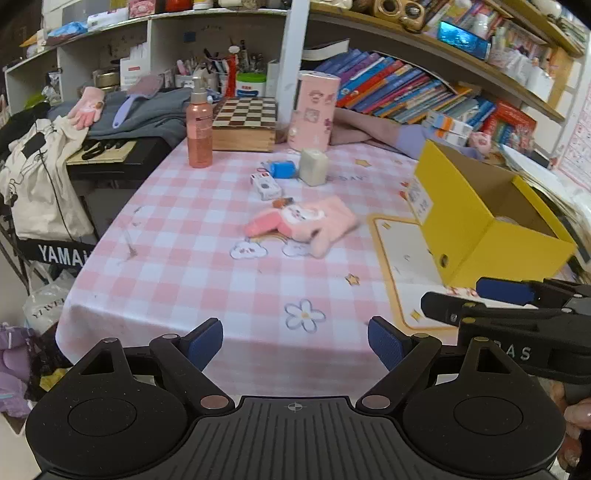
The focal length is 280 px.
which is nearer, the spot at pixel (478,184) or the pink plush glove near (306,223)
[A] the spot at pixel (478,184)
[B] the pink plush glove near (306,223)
B
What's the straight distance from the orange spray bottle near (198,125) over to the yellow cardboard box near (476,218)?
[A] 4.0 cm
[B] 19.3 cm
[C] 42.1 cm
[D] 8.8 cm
C
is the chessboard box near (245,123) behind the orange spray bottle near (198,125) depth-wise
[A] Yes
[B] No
A
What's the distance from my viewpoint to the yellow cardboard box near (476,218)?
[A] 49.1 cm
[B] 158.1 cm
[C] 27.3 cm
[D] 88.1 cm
C
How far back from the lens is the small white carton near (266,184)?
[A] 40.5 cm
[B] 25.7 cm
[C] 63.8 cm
A
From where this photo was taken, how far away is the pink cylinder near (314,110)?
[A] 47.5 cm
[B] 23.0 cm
A
